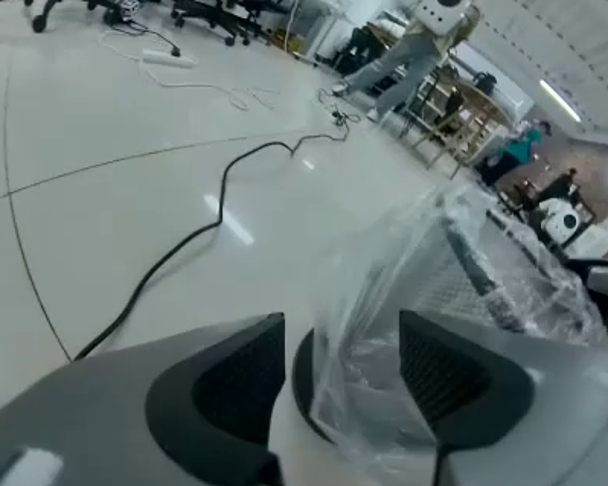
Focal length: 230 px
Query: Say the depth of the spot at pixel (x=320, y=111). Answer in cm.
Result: 110.7 cm
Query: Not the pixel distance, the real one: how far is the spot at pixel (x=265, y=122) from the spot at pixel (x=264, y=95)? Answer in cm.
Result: 29.1 cm
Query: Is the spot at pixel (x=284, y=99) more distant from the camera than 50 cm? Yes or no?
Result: yes
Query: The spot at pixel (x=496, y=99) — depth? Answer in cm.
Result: 117.3 cm
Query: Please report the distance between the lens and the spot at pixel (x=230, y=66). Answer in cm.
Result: 95.1 cm
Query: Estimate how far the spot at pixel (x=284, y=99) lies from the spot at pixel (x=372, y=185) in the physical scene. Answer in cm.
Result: 60.6 cm
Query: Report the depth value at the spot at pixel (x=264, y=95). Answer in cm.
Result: 87.4 cm
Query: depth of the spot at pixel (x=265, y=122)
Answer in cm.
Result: 70.5 cm
